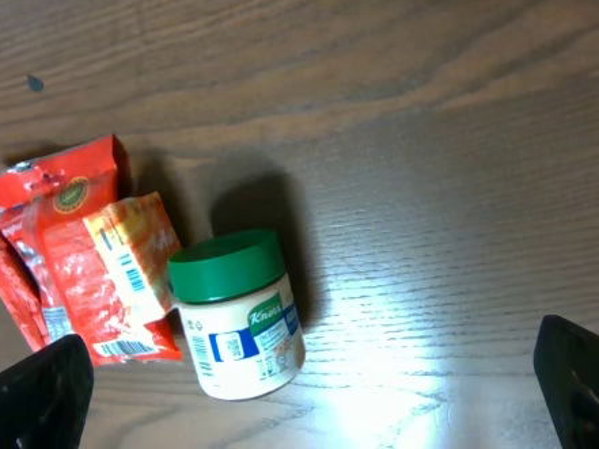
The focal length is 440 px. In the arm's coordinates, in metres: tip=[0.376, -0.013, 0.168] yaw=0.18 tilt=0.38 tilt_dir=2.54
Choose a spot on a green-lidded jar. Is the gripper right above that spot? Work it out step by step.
Green-lidded jar: pixel (228, 273)
Where the gripper would land: (384, 214)
Gap right in the image ~ -0.074 m
Gap up in the image ~ -0.024 m
Image right, in the arm's axes = (cos(yaw), sin(yaw)) = (cos(0.18), sin(0.18)) = (0.984, 0.179)
Image up, in the arm's axes = (-sin(yaw), cos(yaw)) = (-0.179, 0.984)
Move = gap right * image right + gap up * image up = -0.074 * (0.984, 0.179) + (-0.024) * (-0.179, 0.984) = (-0.069, -0.037) m
Goal = tip + move = (0.376, -0.013) + (-0.069, -0.037) = (0.307, -0.050) m
Length of the move = sqrt((-0.069)**2 + (-0.037)**2) = 0.078 m
Lined up (within 0.02 m)? 0.078 >= 0.02, so no
